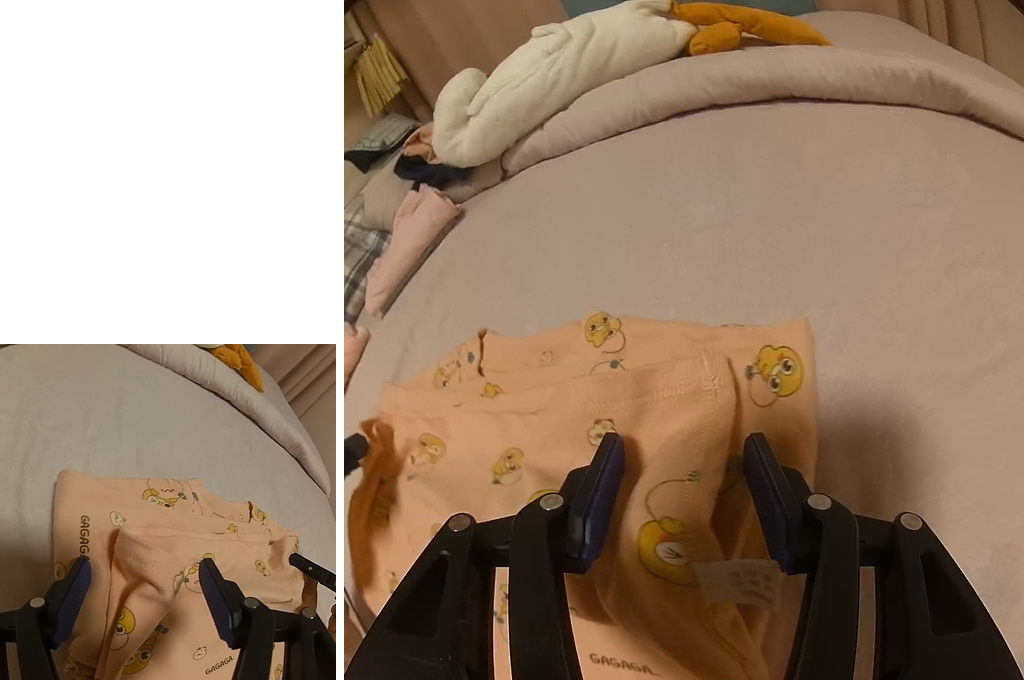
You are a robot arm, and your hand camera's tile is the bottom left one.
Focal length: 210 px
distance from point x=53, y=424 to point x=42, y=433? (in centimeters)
Best guess: 1.8 centimeters.

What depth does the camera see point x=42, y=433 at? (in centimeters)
The depth is 16.3 centimeters.

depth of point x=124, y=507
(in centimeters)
Maybe 15.3 centimeters.

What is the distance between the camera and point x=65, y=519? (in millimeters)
About 122 millimeters from the camera.

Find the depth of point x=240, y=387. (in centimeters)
It's roughly 45.7 centimeters from the lens.

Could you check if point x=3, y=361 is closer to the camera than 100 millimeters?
no

